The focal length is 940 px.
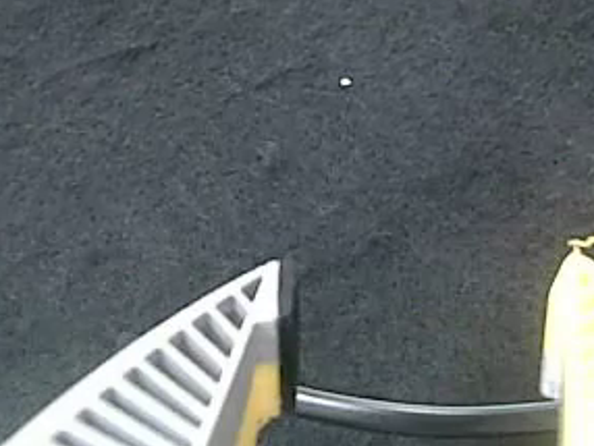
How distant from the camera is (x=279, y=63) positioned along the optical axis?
19.7cm

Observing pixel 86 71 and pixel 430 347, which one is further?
pixel 86 71

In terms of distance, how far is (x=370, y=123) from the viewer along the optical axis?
7.52 inches

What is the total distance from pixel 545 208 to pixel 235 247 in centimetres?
6.1

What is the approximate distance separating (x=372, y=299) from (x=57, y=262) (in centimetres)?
6.4

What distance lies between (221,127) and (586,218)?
0.247 ft

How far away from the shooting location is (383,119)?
19.1 centimetres

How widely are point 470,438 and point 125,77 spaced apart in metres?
0.101

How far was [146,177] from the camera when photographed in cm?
19.5

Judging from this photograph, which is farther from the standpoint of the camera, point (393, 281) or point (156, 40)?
point (156, 40)

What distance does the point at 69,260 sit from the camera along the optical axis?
0.633ft

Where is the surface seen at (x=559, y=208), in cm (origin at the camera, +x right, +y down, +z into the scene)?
(5.1, -0.3, 18.1)

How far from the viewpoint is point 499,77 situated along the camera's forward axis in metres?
0.189

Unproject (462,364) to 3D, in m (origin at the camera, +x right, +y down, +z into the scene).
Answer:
(0.030, 0.026, 0.177)

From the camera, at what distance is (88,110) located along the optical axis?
0.201m

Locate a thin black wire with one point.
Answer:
(418, 413)

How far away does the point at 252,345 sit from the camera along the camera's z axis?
4.39 inches

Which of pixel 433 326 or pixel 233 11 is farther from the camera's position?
pixel 233 11
